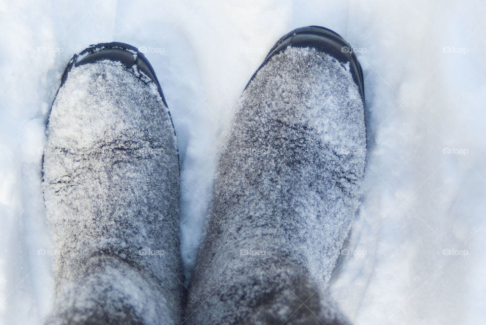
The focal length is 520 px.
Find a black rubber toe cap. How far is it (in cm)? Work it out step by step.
Pixel: (322, 45)
Endpoints: (281, 38), (360, 65)
Size in the image = sqrt((360 - 281)^2 + (65 - 38)^2) = 83 px
Physical size: about 7.2 cm
Depth = focal length * physical size / size in the image = 520 * 7.2 / 83 = 45.1 cm
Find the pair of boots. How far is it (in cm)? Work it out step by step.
Pixel: (247, 203)
Endpoints: (52, 231), (364, 148)
Size in the image = sqrt((364 - 52)^2 + (231 - 148)^2) = 323 px
Physical size: about 24.9 cm
Depth = focal length * physical size / size in the image = 520 * 24.9 / 323 = 40.1 cm
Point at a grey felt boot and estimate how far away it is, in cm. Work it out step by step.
Pixel: (284, 189)
Endpoints: (248, 322), (327, 31)
Size in the image = sqrt((327 - 248)^2 + (322 - 31)^2) = 302 px
Physical size: about 23.2 cm
Depth = focal length * physical size / size in the image = 520 * 23.2 / 302 = 39.9 cm
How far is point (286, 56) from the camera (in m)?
0.436
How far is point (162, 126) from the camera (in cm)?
43.9
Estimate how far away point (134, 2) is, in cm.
46.8
